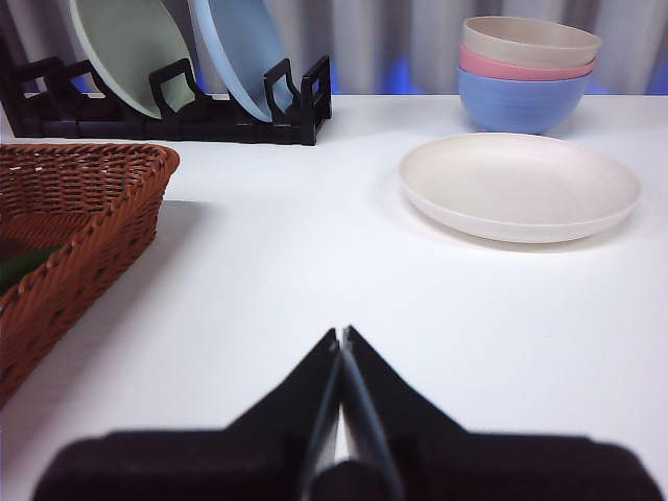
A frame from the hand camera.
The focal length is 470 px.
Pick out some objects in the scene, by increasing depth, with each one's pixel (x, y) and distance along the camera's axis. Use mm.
1. green vegetable: [13, 269]; 287 mm
2. brown wicker basket: [98, 203]; 400 mm
3. white plate: [504, 187]; 442 mm
4. pink bowl: [473, 63]; 512 mm
5. blue bowl: [497, 104]; 516 mm
6. beige bowl: [535, 43]; 572 mm
7. light blue plate: [241, 39]; 578 mm
8. white plate: [124, 41]; 585 mm
9. black dish rack: [40, 98]; 635 mm

